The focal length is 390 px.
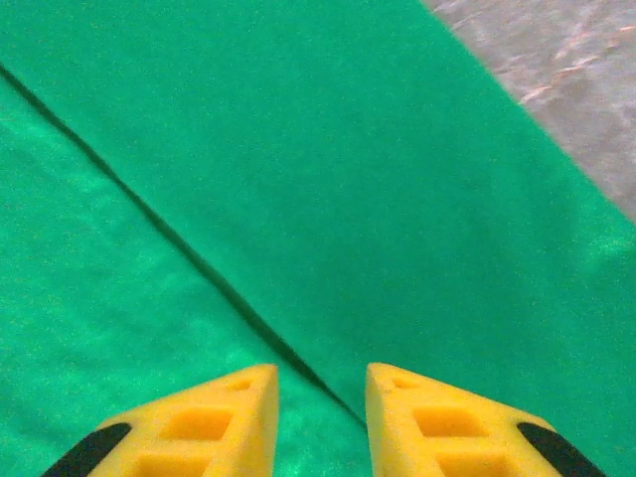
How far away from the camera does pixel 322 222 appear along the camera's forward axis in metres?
0.130

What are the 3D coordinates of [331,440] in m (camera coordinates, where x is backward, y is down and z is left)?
(-0.132, 0.070, -0.003)

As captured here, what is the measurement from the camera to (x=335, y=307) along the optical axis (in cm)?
13.1

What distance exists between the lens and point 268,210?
0.433 feet

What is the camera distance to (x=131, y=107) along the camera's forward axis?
5.31 inches

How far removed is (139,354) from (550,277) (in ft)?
0.463

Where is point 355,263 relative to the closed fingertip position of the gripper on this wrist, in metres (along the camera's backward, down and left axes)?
(-0.037, -0.026, -0.011)

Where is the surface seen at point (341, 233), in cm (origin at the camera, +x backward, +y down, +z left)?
(-13.0, -0.1, -0.6)

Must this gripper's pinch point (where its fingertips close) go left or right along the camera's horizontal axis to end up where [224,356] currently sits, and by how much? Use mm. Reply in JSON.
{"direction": "left", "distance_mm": 34}

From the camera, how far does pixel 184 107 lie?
0.133m

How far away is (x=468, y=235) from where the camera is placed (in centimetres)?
12.6

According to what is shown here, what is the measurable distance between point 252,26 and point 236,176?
51 millimetres

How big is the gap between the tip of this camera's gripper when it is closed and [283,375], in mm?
44

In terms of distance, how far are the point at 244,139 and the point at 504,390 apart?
0.120 metres

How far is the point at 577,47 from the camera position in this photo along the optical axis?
12.1 cm

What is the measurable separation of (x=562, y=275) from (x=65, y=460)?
134mm

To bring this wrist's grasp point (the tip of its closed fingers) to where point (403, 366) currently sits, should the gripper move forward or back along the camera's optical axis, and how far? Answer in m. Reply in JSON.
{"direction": "forward", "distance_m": 0.036}

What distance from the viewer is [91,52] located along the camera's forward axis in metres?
0.135

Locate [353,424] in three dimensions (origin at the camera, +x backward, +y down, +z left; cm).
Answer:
(-13.1, 6.4, -1.1)

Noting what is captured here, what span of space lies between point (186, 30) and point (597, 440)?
19.2 cm

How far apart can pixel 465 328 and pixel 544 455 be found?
7.4 centimetres

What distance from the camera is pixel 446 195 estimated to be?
0.126 metres
